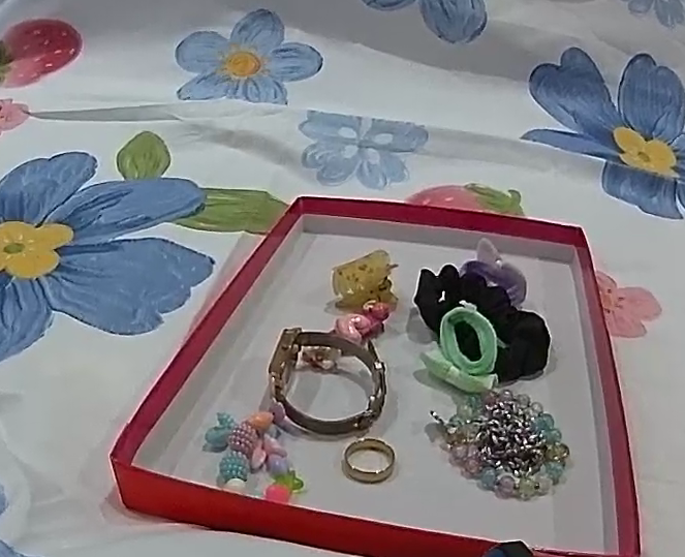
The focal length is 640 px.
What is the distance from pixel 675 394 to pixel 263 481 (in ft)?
0.782

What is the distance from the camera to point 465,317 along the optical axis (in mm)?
333

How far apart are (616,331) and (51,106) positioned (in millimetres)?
542

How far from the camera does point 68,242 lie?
421mm

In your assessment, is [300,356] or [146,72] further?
[146,72]

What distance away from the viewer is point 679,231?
496 millimetres

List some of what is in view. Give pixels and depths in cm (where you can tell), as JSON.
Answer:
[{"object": "red tray", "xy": [611, 409], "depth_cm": 28.1}, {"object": "black scrunchie", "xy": [495, 307]}, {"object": "gold ring", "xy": [368, 461]}, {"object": "watch", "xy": [327, 380], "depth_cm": 32.5}, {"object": "bead bracelet", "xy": [508, 438]}]

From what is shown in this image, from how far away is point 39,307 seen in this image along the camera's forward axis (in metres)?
0.357

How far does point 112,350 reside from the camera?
32.5 centimetres

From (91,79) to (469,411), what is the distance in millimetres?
526

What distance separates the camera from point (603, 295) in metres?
0.415

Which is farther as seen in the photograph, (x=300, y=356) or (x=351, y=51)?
(x=351, y=51)

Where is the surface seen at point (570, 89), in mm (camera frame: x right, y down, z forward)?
(254, -208, 646)

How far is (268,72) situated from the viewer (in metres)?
0.615

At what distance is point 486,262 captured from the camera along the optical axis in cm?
40.9

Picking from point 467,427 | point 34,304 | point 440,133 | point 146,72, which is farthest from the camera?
point 146,72

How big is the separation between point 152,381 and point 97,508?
92 mm

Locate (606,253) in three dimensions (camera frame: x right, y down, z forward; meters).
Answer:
(0.202, -0.024, 0.456)
